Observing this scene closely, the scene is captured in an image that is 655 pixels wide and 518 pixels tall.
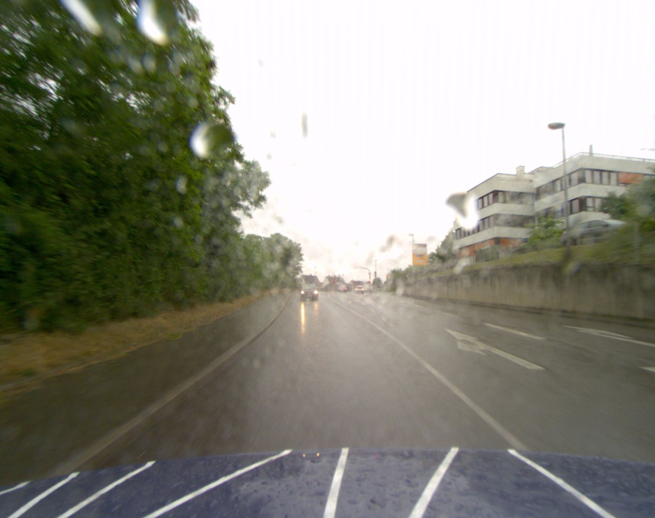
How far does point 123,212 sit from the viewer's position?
329 inches

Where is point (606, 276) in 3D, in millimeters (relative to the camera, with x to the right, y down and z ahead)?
(9664, 616, 10611)

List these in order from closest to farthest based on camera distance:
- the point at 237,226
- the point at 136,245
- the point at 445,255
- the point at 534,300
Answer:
the point at 136,245 < the point at 534,300 < the point at 237,226 < the point at 445,255

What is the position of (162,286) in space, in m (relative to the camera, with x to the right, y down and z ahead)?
(-5.36, 0.92, 10.92)

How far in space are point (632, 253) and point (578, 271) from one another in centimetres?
167

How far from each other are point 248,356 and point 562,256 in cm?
1596

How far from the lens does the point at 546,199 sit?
4017cm

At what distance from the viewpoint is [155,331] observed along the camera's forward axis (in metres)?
9.03

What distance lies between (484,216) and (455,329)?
3969cm

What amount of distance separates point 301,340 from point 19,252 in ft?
20.6

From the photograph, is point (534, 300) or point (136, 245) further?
point (534, 300)

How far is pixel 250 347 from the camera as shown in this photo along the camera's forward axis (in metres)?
8.56

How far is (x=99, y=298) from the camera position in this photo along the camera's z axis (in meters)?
7.62

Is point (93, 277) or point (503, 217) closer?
point (93, 277)

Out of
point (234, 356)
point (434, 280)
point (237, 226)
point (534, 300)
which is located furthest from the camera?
point (434, 280)

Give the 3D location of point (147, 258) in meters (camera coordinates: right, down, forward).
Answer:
(-5.17, 0.02, 9.76)

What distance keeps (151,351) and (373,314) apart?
10.5m

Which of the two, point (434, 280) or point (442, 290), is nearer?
point (442, 290)

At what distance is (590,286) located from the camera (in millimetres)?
11278

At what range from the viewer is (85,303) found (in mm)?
7360

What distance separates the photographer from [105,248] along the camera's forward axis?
8042mm

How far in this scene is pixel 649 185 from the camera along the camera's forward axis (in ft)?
38.1

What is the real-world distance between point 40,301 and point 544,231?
42958 millimetres
